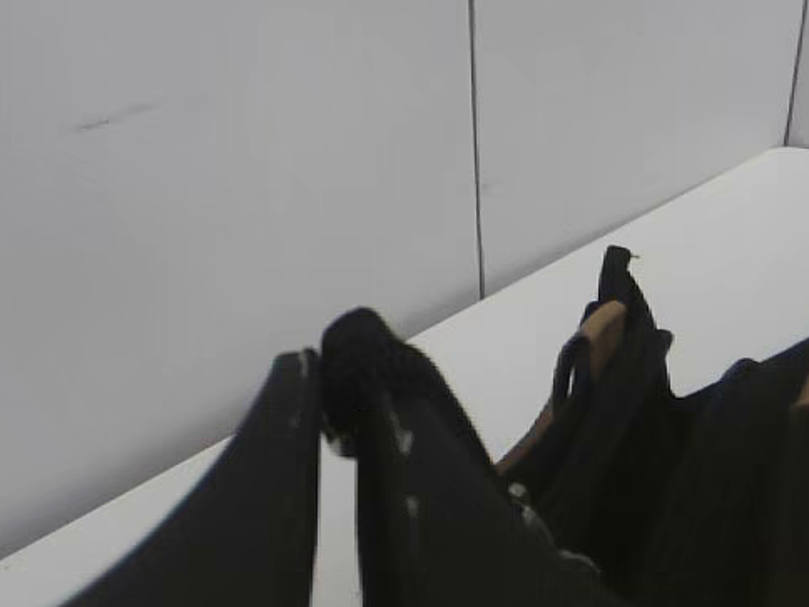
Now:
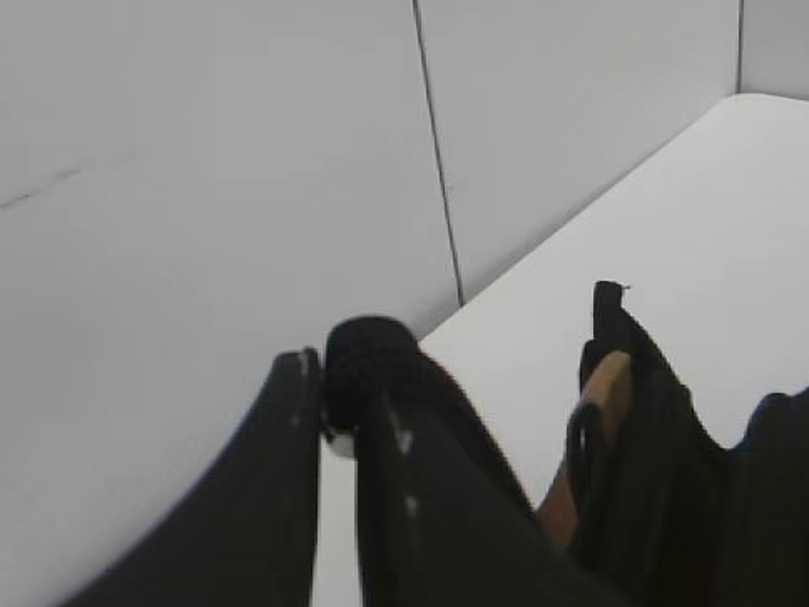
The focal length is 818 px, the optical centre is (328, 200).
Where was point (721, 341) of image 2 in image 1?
[719, 360]
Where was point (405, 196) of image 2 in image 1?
[439, 186]
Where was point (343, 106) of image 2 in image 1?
[391, 92]
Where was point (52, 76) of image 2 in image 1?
[140, 22]
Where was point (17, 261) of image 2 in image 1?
[88, 179]
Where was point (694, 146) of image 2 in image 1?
[731, 188]
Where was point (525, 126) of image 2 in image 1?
[563, 141]
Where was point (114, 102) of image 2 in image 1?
[189, 54]
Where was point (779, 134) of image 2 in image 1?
out of view
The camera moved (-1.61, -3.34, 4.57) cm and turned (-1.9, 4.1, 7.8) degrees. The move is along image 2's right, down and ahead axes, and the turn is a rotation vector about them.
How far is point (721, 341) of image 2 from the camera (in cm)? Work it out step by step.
Same point in image 1: (719, 360)
Lens distortion: small
Corrected for the turn = (719, 360) rotated by (1.9, -4.1, -7.8) degrees = (663, 279)
Shift in y = 279 − 341 = -62 px
Pixels from centre = 279 − 200 = 79 px
Depth = (focal length × move down − pixels from centre × move ahead) / shift = (818 × (-3.34) − 79 × 4.57) / (-62) = (-2732.12 − 361.03) / (-62) = -3093.15 / (-62) = 49.9 cm
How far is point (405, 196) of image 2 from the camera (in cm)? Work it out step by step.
Same point in image 1: (439, 186)
Lens distortion: small
Corrected for the turn = (439, 186) rotated by (1.9, -4.1, -7.8) degrees = (375, 148)
Shift in y = 148 − 196 = -48 px
Pixels from centre = 148 − 200 = -52 px
Depth = (focal length × move down − pixels from centre × move ahead) / shift = (818 × (-3.34) − (-52) × 4.57) / (-48) = (-2732.12 − (-237.64)) / (-48) = -2494.48 / (-48) = 52.0 cm
